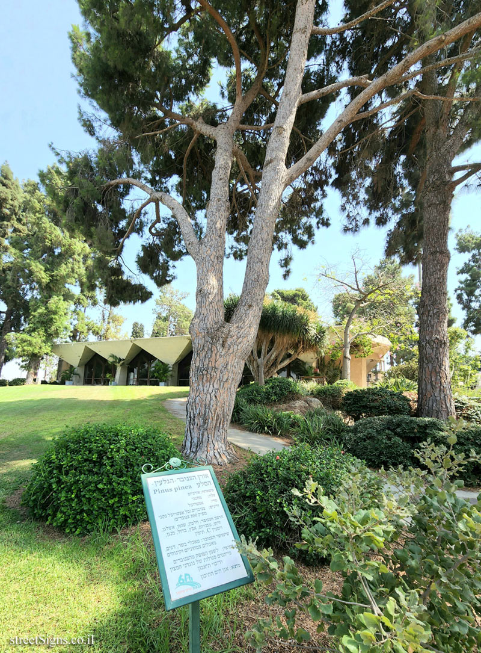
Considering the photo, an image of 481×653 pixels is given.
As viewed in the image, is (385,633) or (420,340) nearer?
(385,633)

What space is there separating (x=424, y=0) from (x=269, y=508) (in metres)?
6.75

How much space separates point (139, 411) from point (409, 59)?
8.84m

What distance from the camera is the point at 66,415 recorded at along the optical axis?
26.3 ft

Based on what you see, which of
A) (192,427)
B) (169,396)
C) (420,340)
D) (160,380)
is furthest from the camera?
(160,380)

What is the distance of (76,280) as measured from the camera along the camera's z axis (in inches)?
988

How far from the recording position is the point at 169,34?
5941mm

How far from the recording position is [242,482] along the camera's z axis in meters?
2.85

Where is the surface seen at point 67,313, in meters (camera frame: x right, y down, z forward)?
(-12.69, -0.92, 23.69)

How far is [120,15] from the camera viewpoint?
4.96m

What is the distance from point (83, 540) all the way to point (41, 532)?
0.41 meters

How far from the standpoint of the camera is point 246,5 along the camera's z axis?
5898mm

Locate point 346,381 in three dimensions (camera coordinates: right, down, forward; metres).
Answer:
(4.04, 2.09, 12.39)

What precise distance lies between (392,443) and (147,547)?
14.0 feet

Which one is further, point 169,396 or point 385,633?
point 169,396

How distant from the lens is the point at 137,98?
620 centimetres

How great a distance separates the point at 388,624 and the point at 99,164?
814cm

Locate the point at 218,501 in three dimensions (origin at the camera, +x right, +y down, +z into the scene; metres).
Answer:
(-0.12, 0.98, 1.83)

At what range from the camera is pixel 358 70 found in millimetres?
7004

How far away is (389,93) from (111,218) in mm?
6545

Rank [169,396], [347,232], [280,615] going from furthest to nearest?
[169,396], [347,232], [280,615]

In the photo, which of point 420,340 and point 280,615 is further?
point 420,340

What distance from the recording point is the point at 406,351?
2447 cm
